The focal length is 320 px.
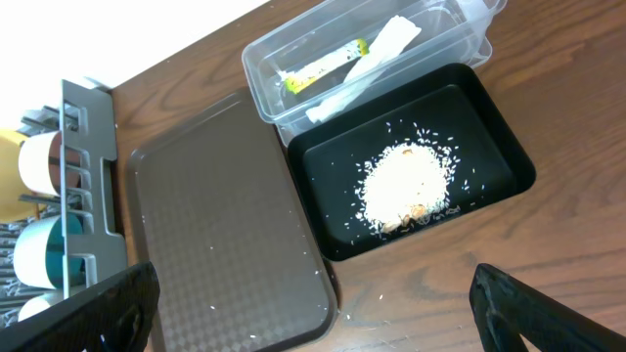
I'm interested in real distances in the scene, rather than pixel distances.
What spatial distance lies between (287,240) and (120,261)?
302 mm

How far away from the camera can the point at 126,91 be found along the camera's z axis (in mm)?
655

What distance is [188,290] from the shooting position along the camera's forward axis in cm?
49.6

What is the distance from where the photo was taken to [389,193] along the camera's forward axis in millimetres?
434

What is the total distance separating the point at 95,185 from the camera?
54.9cm

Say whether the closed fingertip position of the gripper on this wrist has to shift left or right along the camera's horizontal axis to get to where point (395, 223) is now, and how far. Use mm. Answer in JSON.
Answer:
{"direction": "right", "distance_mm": 114}

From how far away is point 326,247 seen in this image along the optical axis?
43.7cm

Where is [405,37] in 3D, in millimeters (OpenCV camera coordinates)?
(139, -200, 461)

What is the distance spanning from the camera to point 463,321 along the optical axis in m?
0.373

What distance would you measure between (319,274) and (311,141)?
19.2 cm

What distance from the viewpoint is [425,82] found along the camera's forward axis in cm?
43.7

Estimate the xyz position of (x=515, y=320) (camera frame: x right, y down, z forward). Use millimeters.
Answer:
(49, 35, 75)

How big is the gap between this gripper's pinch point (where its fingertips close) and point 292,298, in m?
0.373

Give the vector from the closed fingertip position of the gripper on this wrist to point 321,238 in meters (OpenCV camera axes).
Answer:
(0.016, 0.053, 0.347)

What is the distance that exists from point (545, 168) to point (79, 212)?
0.671 metres

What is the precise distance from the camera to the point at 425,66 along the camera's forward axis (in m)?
0.419

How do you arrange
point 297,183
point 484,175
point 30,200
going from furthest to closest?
point 30,200 > point 297,183 > point 484,175

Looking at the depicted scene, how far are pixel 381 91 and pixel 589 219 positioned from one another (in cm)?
28.9

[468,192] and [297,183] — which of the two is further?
[297,183]

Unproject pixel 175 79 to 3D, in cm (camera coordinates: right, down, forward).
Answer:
(-26.3, -18.6, 61.8)

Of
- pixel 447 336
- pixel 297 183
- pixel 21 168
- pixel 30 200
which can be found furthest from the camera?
pixel 30 200

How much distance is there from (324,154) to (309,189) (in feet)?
0.189

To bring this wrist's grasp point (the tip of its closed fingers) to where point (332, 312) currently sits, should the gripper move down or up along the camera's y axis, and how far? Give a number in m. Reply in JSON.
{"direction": "down", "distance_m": 0.147}

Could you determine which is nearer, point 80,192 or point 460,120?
point 460,120

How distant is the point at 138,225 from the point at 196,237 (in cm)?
12.4

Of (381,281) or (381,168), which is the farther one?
(381,168)

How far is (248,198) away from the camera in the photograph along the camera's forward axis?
50.2 cm
